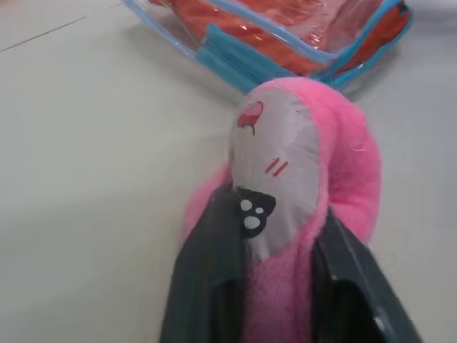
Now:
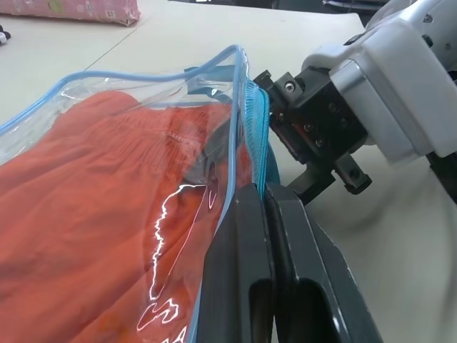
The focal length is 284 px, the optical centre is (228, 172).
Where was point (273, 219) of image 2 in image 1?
on the gripper
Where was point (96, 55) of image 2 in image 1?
out of view
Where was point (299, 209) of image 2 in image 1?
on the gripper
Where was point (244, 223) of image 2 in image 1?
on the gripper
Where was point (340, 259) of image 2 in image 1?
on the gripper
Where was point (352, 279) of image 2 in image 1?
on the gripper
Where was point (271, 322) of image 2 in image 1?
on the gripper
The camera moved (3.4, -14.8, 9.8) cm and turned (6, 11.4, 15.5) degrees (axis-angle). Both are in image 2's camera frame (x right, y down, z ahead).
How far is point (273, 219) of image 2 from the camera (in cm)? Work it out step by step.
In image 1: it moves with the camera, so can't triangulate
Depth ≈ 7.3 cm
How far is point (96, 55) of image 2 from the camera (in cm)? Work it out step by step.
In image 1: out of view, so can't triangulate
Depth ≈ 39.7 cm
